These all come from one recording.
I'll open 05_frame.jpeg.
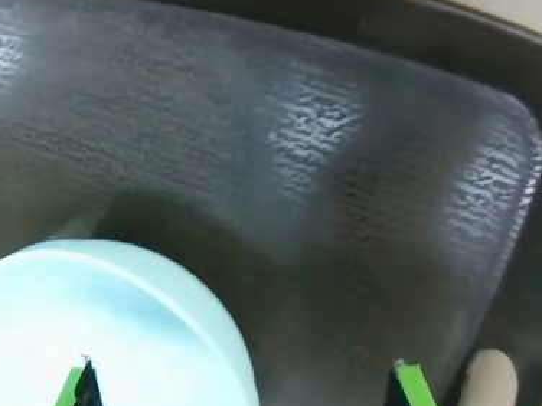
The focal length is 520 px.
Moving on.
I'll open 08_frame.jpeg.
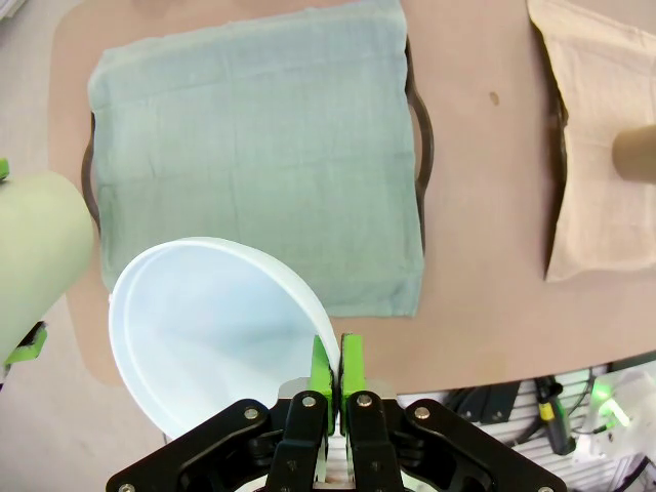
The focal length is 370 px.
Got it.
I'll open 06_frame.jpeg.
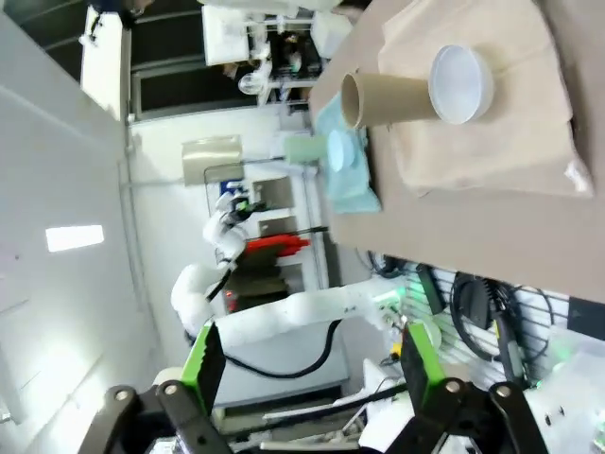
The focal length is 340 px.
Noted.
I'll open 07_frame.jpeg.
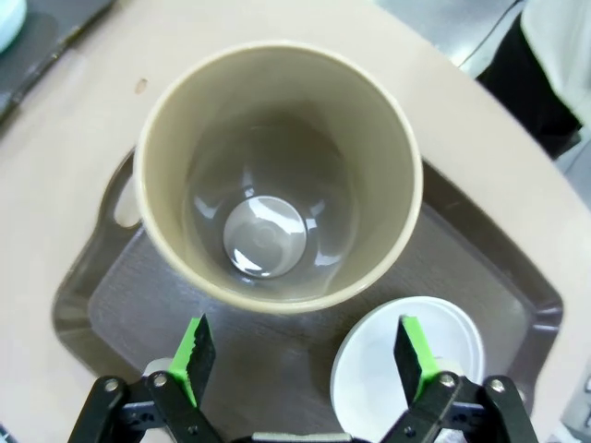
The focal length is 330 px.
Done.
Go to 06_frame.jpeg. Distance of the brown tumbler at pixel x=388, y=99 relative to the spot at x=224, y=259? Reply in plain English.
Measured point to point, the spot at x=224, y=259 and the brown tumbler at pixel x=388, y=99 are 990mm apart.

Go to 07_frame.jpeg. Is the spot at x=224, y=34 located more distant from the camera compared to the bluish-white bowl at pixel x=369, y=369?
yes

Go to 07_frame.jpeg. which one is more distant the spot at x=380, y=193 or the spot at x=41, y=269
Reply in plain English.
Comparing the spot at x=380, y=193 with the spot at x=41, y=269, the object at greater depth is the spot at x=41, y=269.

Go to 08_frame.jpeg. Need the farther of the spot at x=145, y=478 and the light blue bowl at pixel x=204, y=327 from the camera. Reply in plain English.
Measured from the camera, the farther of the spot at x=145, y=478 and the light blue bowl at pixel x=204, y=327 is the light blue bowl at pixel x=204, y=327.

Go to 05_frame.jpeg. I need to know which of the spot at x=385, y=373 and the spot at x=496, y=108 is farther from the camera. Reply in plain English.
Measured from the camera, the farther of the spot at x=385, y=373 and the spot at x=496, y=108 is the spot at x=385, y=373.

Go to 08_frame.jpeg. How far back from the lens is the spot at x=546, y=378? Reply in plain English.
Seen from the camera, the spot at x=546, y=378 lies at a depth of 566mm.

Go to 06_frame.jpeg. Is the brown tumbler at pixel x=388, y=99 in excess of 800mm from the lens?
no

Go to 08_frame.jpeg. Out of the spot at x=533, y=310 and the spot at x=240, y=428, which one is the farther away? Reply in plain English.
For the spot at x=533, y=310 versus the spot at x=240, y=428, the deeper object is the spot at x=533, y=310.

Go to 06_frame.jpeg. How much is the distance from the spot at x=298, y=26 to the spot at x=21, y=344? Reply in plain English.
In the real scene, the spot at x=298, y=26 and the spot at x=21, y=344 are separated by 3551mm, point to point.

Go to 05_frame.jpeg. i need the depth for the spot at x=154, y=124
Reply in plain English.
Relative to the camera, the spot at x=154, y=124 sits at a depth of 180mm.

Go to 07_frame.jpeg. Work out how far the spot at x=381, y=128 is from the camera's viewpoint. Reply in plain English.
The camera's distance to the spot at x=381, y=128 comes out to 111mm.

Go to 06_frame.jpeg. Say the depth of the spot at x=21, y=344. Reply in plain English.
From where the picture was taken, the spot at x=21, y=344 is about 1640mm away.

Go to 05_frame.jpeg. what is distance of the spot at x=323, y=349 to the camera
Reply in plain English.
In camera coordinates, the spot at x=323, y=349 has a depth of 191mm.

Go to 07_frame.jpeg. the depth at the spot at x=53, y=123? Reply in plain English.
The estimated depth of the spot at x=53, y=123 from the camera is 242mm.

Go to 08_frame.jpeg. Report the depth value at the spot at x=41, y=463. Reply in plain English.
The range from the camera to the spot at x=41, y=463 is 1242mm.

